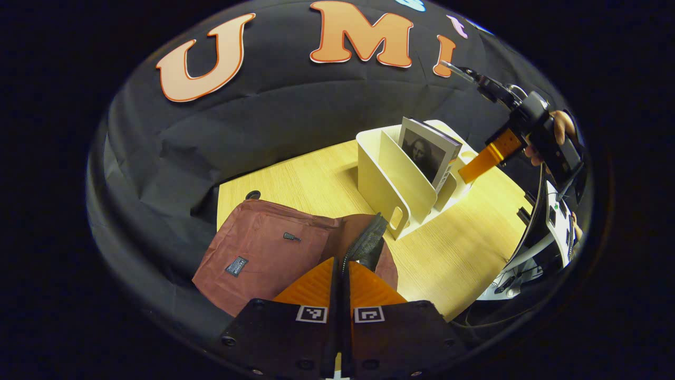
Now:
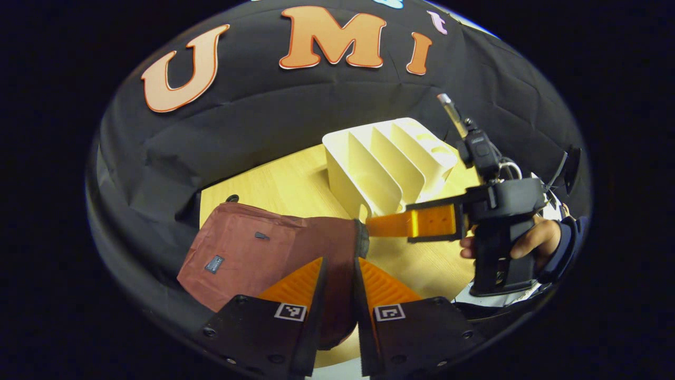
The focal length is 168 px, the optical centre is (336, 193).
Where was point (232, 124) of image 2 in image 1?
[256, 117]
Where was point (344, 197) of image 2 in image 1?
[374, 197]
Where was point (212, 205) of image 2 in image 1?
[232, 201]
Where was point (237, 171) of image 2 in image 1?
[258, 166]
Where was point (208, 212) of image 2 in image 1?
[228, 209]
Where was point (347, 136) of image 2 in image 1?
[380, 134]
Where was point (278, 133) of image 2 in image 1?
[305, 129]
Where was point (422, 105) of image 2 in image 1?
[445, 108]
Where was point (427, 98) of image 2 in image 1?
[451, 101]
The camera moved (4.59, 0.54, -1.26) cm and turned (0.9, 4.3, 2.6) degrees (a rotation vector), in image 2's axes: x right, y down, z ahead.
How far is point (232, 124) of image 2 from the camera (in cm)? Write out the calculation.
Match in image 1: (256, 117)
Lens distortion: too large to triangulate
Estimated depth ≈ 41.1 cm
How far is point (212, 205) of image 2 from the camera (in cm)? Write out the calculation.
Match in image 1: (232, 201)
Lens distortion: too large to triangulate
Estimated depth ≈ 48.8 cm
